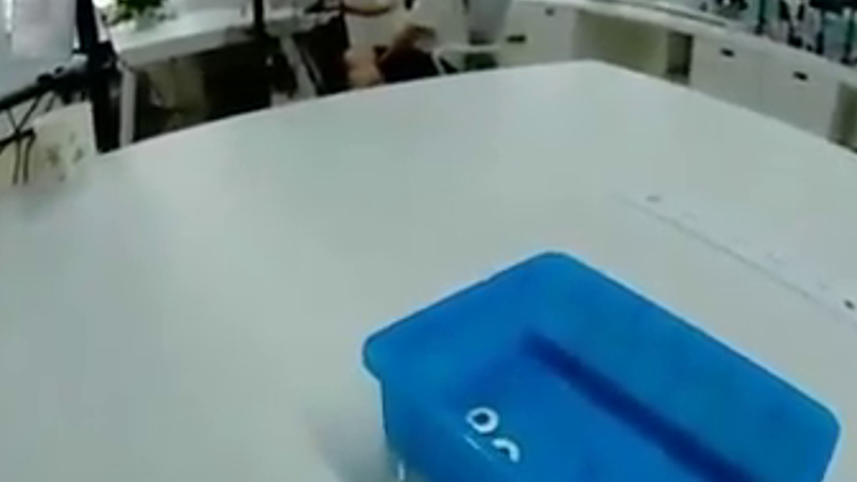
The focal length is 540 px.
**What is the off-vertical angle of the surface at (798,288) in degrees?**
90

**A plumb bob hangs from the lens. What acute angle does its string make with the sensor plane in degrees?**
30

